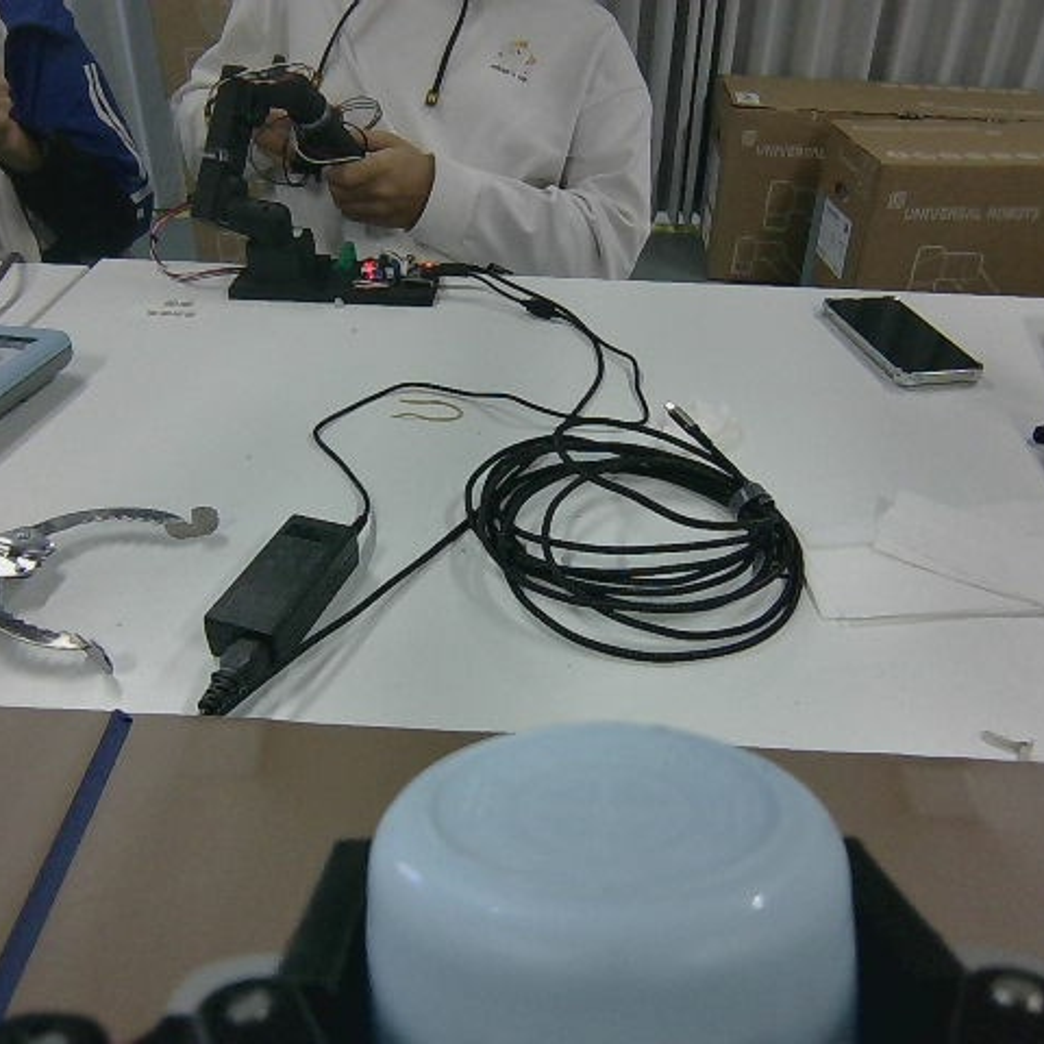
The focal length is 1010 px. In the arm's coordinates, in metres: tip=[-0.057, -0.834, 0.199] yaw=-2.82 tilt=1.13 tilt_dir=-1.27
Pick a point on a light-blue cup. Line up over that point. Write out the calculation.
Light-blue cup: at (599, 881)
Going straight down, the gripper lands at: (594, 885)
Offset right in the image ≈ -0.004 m
Offset up in the image ≈ -0.031 m
Image right, in the arm's axes = (cos(yaw), sin(yaw)) = (cos(-2.82), sin(-2.82)) = (-0.949, -0.316)
Image up, in the arm's axes = (-sin(yaw), cos(yaw)) = (0.316, -0.949)
Move = offset right × image right + offset up × image up = -0.004 × (-0.949, -0.316) + (-0.031) × (0.316, -0.949) = (-0.006, 0.031) m
Goal = tip + move = (-0.057, -0.834) + (-0.006, 0.031) = (-0.063, -0.803) m
Length of the move = √((-0.006)² + 0.031²) = 0.032 m
Lined up to begin with (within 0.02 m)? 0.032 ≥ 0.02, so no
